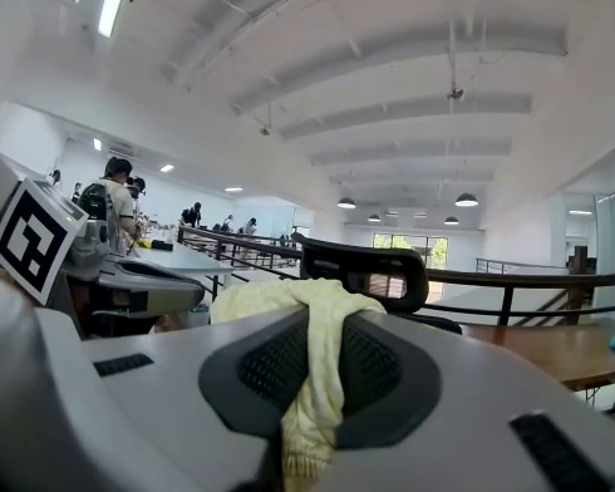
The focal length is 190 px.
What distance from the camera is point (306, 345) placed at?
0.347ft

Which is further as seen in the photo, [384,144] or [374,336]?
[384,144]

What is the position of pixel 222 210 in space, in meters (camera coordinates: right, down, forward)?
(-2.394, -0.945, 5.111)

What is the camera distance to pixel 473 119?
2.188 meters

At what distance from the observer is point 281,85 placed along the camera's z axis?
2605 millimetres

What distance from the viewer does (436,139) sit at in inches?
123.48

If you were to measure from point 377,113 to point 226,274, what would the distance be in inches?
144.37

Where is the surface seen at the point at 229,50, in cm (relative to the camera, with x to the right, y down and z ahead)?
(-126.6, -275.8, 182.9)

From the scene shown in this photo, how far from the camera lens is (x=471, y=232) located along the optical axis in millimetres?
4750

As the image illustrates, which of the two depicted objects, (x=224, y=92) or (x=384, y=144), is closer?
(x=224, y=92)

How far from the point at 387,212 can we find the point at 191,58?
6.192 meters

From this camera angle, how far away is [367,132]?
3.553m

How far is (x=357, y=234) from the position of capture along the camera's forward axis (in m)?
6.138

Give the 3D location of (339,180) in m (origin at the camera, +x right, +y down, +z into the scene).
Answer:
(1.029, -2.142, 5.870)

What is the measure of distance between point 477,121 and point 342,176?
4.012m

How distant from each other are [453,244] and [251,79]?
269.44 inches

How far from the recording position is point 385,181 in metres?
5.175

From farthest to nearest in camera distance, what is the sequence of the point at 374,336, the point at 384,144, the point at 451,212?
the point at 451,212 → the point at 384,144 → the point at 374,336

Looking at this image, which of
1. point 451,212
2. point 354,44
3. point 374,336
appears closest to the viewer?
point 374,336

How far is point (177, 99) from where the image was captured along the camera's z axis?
2.619 m

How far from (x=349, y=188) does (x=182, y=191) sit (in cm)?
506.4

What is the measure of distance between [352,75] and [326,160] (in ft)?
9.217
